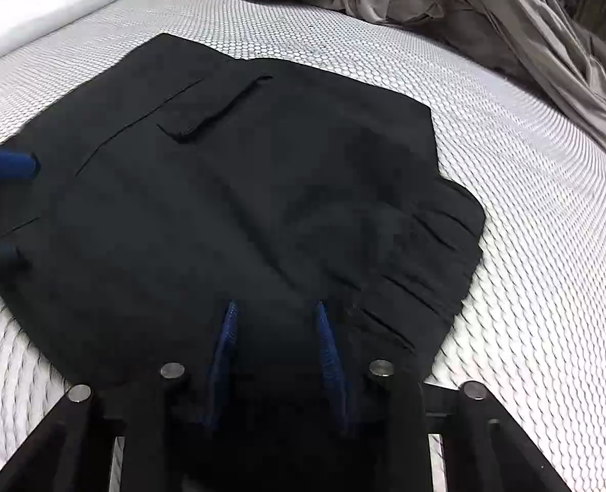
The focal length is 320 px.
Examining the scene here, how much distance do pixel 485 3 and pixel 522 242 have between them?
454mm

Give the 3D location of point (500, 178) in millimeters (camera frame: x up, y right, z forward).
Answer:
(52, 164, 217)

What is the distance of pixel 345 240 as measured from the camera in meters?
0.154

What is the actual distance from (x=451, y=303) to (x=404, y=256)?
3.5 centimetres

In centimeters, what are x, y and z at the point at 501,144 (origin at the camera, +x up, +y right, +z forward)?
(9.4, 19.7, 25.1)

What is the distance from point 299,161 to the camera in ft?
0.592

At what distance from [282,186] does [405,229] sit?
71 millimetres

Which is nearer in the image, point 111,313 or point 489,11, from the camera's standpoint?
point 111,313

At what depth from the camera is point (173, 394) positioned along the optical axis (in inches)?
2.78

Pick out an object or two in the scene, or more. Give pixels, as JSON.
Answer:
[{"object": "white bolster", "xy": [32, 15]}, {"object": "white mattress", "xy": [543, 240]}]

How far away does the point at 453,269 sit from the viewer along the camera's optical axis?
157 millimetres

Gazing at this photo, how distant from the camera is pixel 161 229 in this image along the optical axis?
13.9cm

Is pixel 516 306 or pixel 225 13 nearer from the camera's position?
pixel 516 306

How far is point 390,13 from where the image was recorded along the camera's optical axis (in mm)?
415

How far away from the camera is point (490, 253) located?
0.171m

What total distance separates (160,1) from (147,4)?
1.06 inches

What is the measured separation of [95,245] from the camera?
0.420 ft
